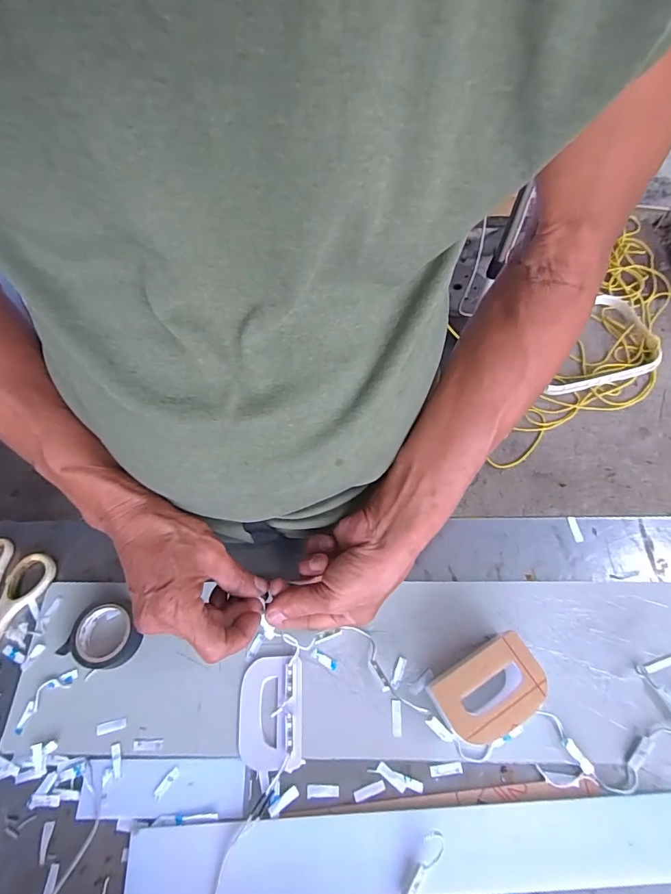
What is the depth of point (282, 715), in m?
0.36
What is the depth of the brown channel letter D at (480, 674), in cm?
35.1
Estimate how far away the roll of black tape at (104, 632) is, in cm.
39.3
